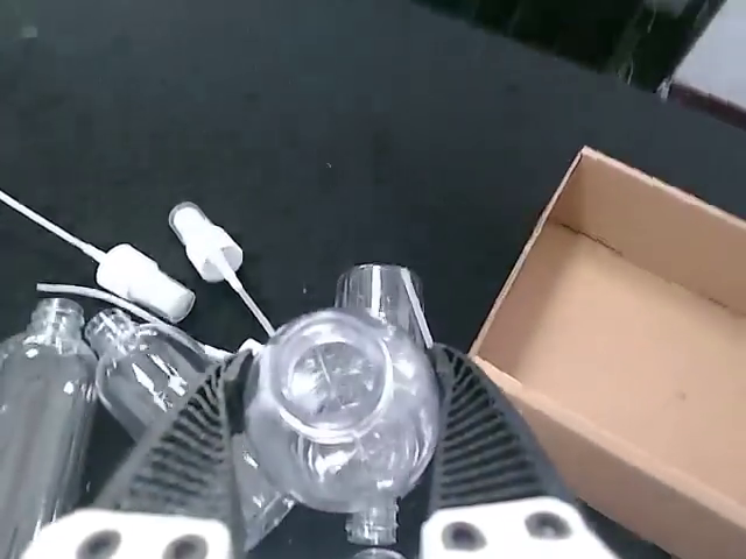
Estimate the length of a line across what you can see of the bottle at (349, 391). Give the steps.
Real span: about 4.2 cm
Edge pixels: (302, 502), (380, 321)
Apparent span = sqrt((380 - 302)^2 + (502 - 321)^2) = 197 px
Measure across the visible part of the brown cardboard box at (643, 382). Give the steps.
Real span: about 15.2 cm
Edge pixels: (583, 499), (731, 216)
Apparent span = sqrt((731 - 583)^2 + (499 - 216)^2) = 319 px
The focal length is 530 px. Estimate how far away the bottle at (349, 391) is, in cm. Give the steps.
Distance from the camera = focal length * real span / apparent span = 530 * 4.2 / 197 = 11.3 cm
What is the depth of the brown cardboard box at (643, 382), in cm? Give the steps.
Distance from the camera = focal length * real span / apparent span = 530 * 15.2 / 319 = 25.3 cm
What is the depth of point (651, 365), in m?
0.26
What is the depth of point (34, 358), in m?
0.19
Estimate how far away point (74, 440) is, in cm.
19.0
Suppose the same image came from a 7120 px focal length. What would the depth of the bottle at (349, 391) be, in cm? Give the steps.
Distance from the camera = focal length * real span / apparent span = 7120 * 4.2 / 197 = 151.8 cm
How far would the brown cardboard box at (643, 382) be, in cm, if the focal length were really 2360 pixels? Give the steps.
Distance from the camera = focal length * real span / apparent span = 2360 * 15.2 / 319 = 112.5 cm
